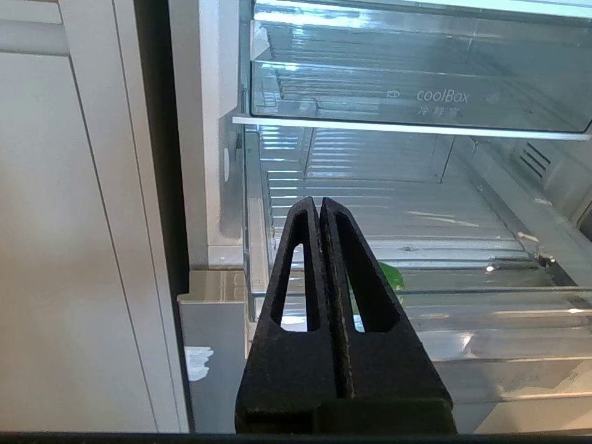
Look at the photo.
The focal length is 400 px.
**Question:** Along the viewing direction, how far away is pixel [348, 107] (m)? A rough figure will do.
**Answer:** 0.53

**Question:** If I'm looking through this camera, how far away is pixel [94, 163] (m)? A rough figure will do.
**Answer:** 0.51

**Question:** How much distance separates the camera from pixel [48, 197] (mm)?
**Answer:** 522

